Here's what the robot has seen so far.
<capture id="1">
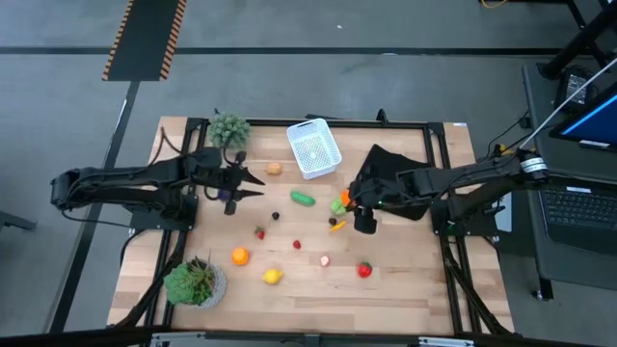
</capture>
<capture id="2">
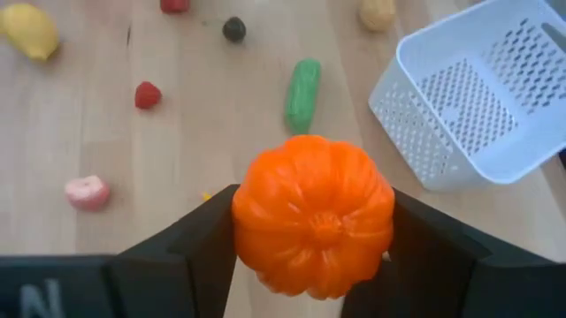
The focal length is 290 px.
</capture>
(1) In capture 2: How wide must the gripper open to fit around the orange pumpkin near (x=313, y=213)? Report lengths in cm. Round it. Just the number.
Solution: 5
